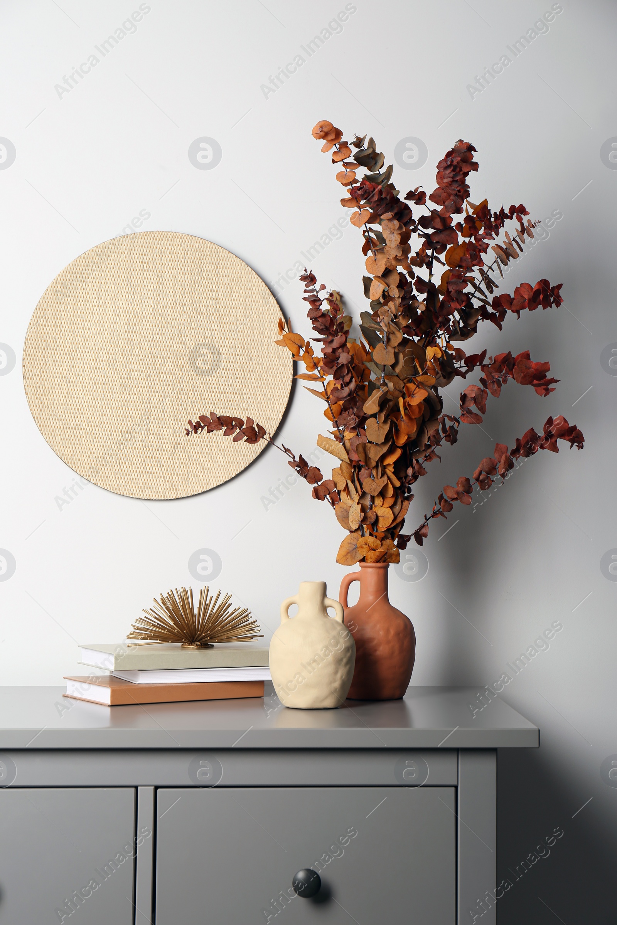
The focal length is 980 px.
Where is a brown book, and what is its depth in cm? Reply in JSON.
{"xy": [154, 693], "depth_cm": 121.2}
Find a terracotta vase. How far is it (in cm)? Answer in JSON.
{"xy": [377, 637], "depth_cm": 123.1}
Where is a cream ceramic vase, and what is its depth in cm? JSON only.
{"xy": [312, 651], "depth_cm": 115.7}
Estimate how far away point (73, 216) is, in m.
1.498
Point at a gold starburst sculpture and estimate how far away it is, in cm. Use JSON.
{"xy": [193, 622], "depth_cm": 128.2}
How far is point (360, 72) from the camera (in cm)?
151.2
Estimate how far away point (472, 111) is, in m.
1.515
